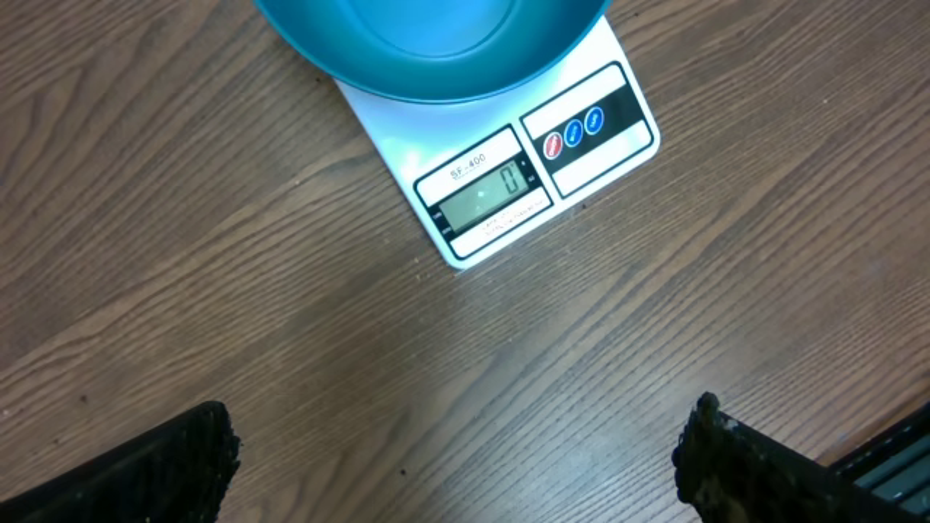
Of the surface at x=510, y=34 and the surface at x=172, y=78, the surface at x=510, y=34 is higher.
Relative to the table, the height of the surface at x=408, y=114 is 1 inch.
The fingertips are 8 inches off the table.
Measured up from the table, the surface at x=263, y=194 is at 0 inches.
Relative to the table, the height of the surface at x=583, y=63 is 1 inch.
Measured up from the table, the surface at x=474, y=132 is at 1 inch.
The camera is 12 inches above the table.
